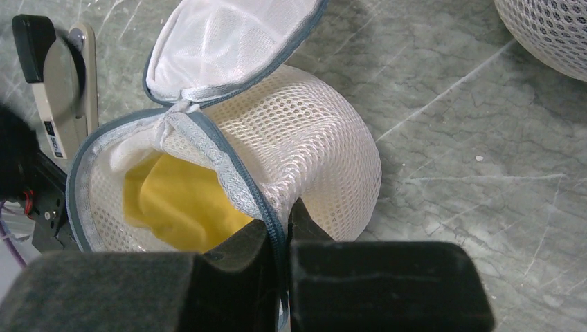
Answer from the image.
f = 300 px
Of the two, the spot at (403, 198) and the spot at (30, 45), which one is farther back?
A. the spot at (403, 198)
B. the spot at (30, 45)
B
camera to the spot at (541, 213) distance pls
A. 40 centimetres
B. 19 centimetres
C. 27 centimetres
B
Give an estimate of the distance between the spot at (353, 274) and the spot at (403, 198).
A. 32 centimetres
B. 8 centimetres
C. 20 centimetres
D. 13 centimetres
C
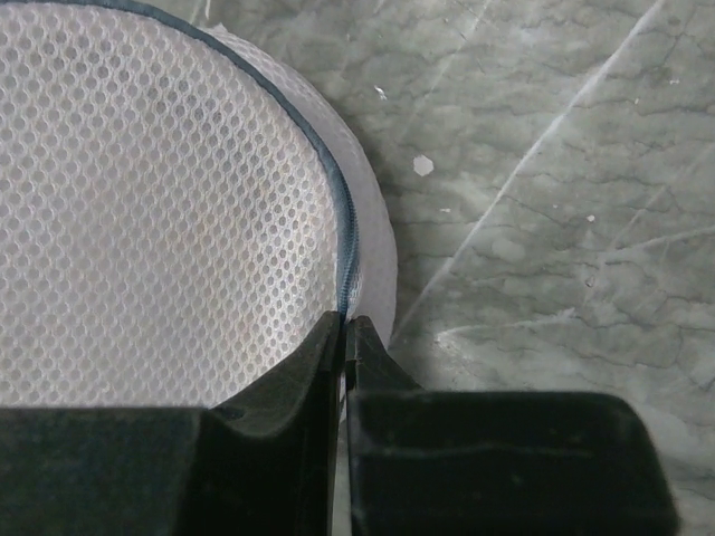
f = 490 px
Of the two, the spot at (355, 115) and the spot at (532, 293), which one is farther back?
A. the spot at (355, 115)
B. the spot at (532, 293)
A
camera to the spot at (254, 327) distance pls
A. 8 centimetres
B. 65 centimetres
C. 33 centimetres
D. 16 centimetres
D
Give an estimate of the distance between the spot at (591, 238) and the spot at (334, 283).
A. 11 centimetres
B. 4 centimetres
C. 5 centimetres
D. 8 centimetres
D
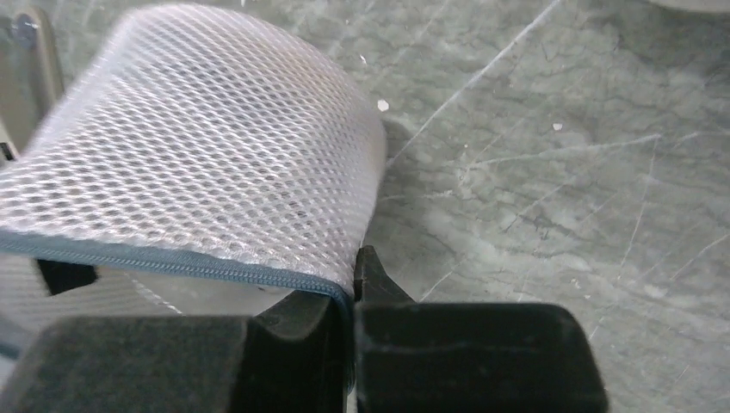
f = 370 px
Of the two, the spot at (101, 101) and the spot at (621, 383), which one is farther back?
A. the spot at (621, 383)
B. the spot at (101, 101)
A
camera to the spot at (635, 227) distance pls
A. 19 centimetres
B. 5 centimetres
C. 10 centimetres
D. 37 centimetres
A
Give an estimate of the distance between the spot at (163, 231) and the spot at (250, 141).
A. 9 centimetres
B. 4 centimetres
B
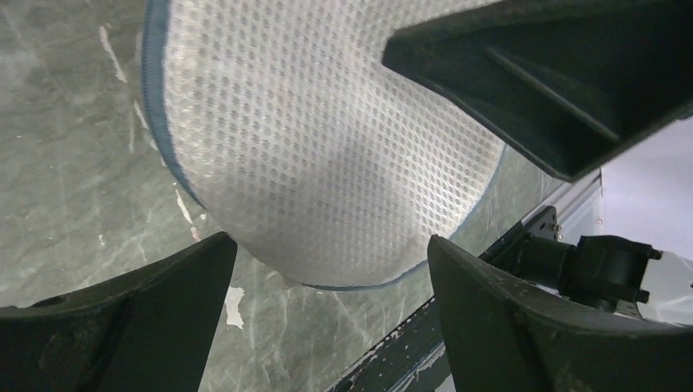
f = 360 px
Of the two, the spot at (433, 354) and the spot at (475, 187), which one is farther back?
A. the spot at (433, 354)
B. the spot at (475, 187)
A
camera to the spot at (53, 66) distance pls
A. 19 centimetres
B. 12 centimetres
A
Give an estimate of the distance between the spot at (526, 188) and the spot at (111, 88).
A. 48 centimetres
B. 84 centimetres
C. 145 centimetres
A
